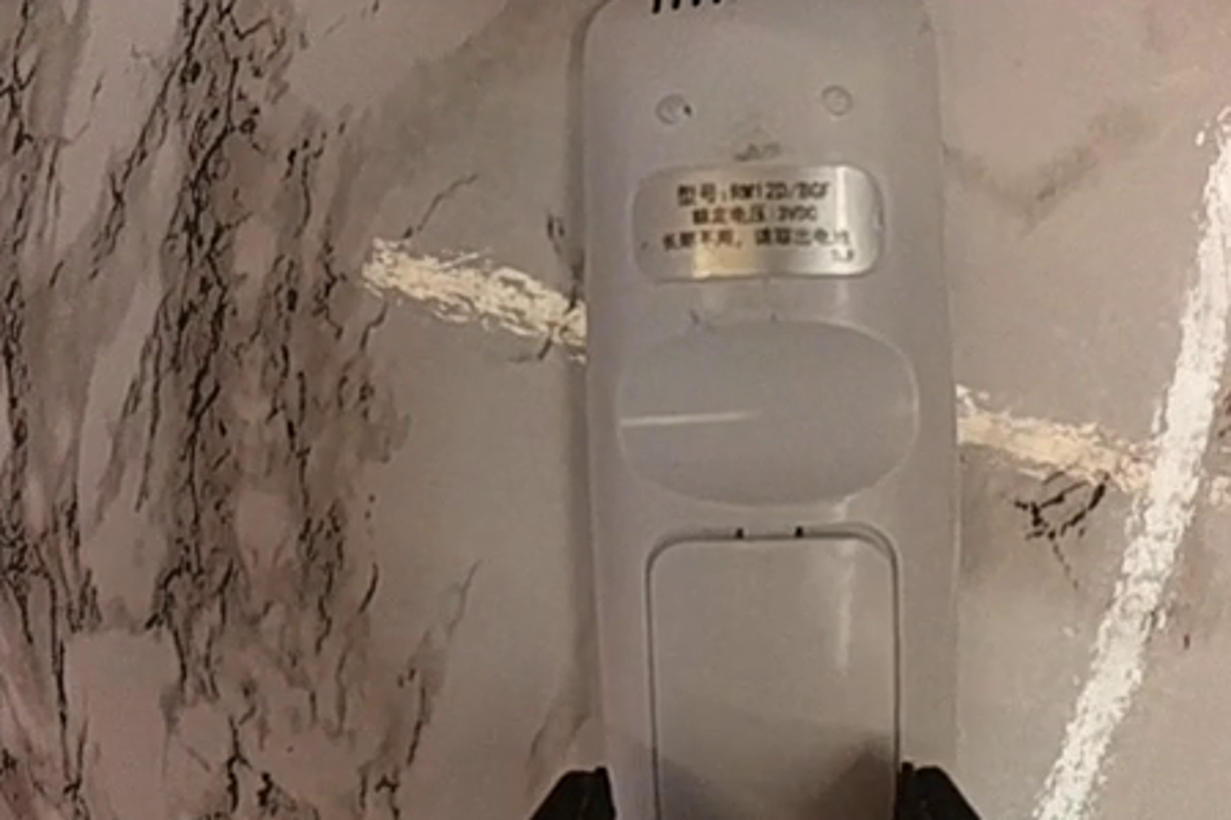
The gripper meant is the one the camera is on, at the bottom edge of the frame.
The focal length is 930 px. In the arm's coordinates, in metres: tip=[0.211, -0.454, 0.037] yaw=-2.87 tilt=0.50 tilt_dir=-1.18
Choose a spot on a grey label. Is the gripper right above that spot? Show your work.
Grey label: pixel (711, 223)
Going straight down, the gripper lands at: (755, 800)
Offset right in the image ~ -0.004 m
Offset up in the image ~ 0.065 m
Image right, in the arm's axes = (cos(yaw), sin(yaw)) = (cos(-2.87), sin(-2.87)) = (-0.963, -0.268)
Image up, in the arm's axes = (-sin(yaw), cos(yaw)) = (0.268, -0.963)
Move = offset right * image right + offset up * image up = -0.004 * (-0.963, -0.268) + 0.065 * (0.268, -0.963) = (0.021, -0.062) m
Goal = tip + move = (0.211, -0.454) + (0.021, -0.062) = (0.232, -0.516) m
Distance to move = sqrt(0.021**2 + (-0.062)**2) = 0.065 m
Lined up (within 0.02 m)? 0.065 >= 0.02, so no
